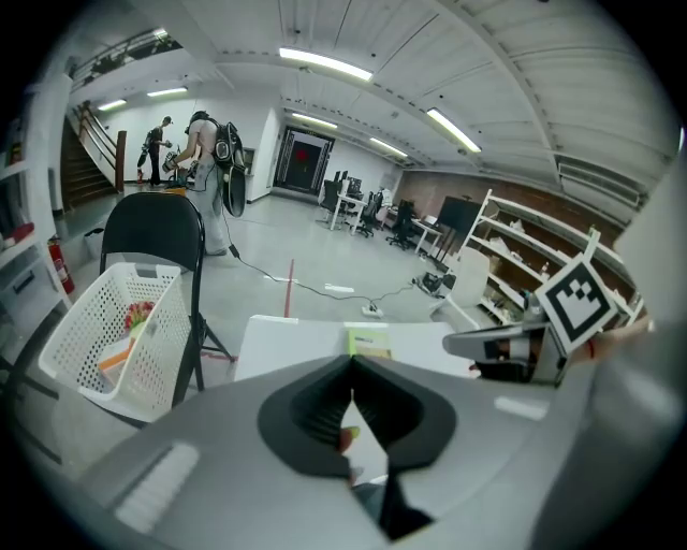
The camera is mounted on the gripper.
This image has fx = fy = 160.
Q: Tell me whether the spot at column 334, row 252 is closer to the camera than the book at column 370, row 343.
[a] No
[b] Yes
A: a
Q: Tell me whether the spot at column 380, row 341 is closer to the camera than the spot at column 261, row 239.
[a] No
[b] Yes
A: b
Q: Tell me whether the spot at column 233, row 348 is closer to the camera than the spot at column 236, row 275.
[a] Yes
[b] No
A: a
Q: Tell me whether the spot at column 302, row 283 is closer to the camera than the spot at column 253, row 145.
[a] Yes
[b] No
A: a
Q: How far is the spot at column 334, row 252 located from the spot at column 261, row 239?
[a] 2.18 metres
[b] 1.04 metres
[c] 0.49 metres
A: b
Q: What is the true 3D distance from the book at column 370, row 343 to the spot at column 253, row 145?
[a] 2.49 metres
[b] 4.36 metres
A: b
